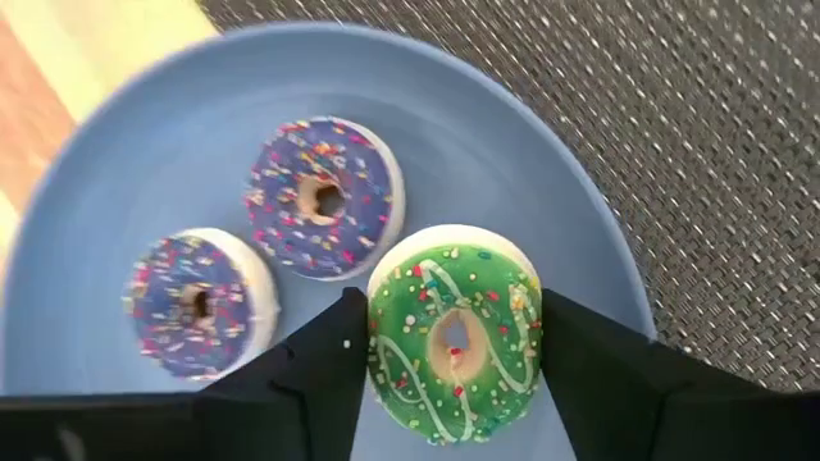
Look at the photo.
> I'd like to know the distance between the small blue-iced sprinkled donut at (326, 155) and the blue plate at (146, 177). Use centimetres. Tell me briefly.
Roughly 6.9 centimetres in a straight line.
> Looking at the small blue-iced sprinkled donut at (326, 155), how wide is it (centimetres)? Tell me briefly.
Maybe 4.9 centimetres.
> closest to cam between the small blue-iced sprinkled donut at (326, 155) and the small green donut at (454, 275)? Tell me briefly.
The small green donut sits closer.
